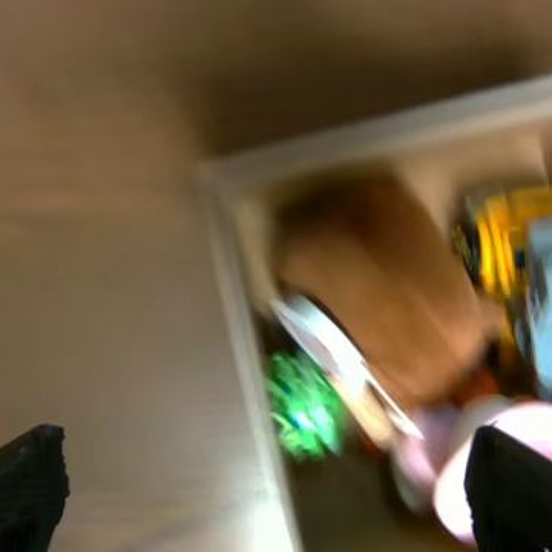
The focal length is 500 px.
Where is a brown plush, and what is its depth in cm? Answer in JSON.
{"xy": [365, 258], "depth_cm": 19.8}
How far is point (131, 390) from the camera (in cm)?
28.6
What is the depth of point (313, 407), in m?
0.23
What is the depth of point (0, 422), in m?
0.29
